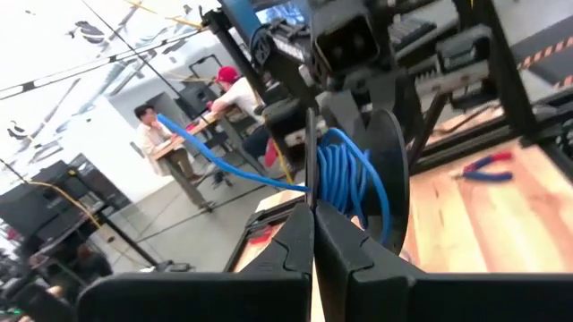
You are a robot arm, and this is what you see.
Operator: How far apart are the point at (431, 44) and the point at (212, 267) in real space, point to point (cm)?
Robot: Around 231.4 cm
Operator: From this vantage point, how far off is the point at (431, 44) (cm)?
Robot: Around 86.2 cm
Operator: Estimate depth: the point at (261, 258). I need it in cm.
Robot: Around 6.3 cm
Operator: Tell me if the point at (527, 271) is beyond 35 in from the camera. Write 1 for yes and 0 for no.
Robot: 0
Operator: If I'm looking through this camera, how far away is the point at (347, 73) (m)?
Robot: Around 0.249 m
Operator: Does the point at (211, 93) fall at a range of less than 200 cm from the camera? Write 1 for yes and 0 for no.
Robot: 0
